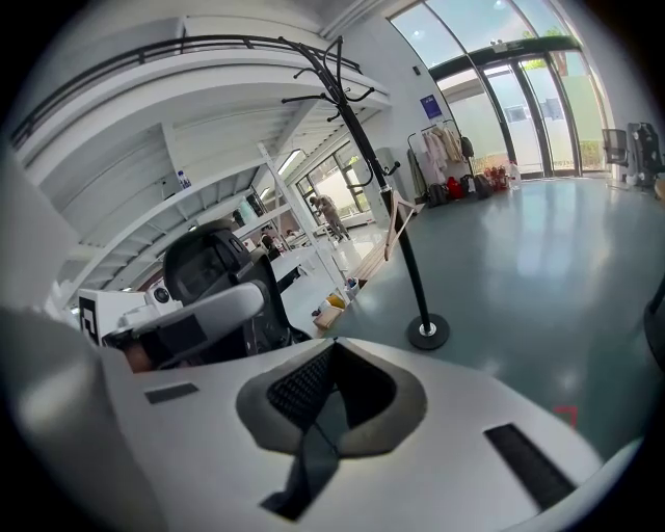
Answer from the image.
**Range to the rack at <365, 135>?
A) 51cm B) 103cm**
A

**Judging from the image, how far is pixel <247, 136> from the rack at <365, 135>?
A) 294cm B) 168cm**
A

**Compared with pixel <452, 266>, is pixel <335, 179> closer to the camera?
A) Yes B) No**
B

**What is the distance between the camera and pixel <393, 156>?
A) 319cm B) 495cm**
A

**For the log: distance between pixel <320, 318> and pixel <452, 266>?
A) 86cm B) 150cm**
B

